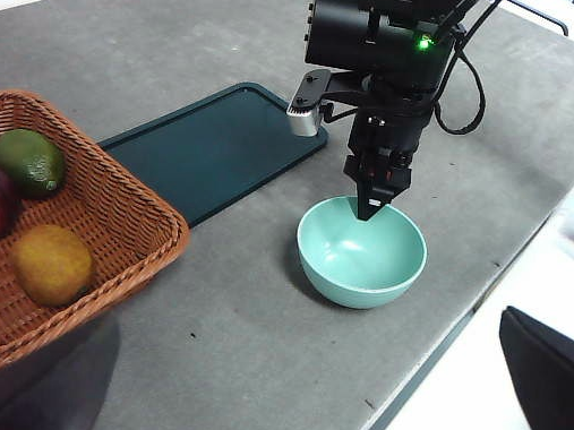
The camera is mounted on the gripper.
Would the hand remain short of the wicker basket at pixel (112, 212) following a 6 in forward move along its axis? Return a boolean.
True
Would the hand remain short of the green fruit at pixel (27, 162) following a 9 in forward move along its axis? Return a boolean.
True
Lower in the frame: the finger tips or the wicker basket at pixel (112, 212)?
The finger tips
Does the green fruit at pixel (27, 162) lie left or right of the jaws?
Left
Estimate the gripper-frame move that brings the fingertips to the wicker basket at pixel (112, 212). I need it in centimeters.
Left 18.9 cm, down 11.1 cm, forward 34.7 cm
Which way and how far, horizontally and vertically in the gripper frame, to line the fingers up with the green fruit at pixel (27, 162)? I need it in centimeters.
Left 26.5 cm, down 6.5 cm
